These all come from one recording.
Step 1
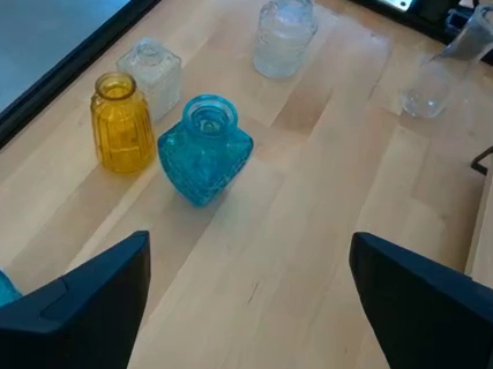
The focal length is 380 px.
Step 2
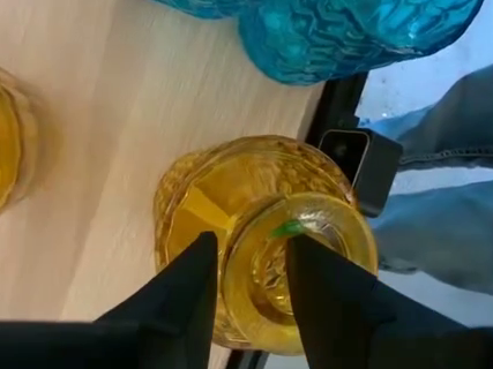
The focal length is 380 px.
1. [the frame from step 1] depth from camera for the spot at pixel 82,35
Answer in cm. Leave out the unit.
166.6
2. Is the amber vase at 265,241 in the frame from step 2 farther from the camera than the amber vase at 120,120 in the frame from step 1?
no
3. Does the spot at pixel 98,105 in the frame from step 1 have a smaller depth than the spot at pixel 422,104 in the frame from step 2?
yes
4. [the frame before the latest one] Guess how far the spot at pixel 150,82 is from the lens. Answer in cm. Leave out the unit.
39.0
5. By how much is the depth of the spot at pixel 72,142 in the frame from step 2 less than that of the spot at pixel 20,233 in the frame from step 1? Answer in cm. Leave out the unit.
19.1
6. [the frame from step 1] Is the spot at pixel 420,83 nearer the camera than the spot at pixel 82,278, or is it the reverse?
spot at pixel 82,278
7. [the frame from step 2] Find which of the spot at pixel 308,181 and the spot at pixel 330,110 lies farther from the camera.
spot at pixel 330,110
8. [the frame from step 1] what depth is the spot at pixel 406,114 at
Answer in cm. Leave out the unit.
53.4
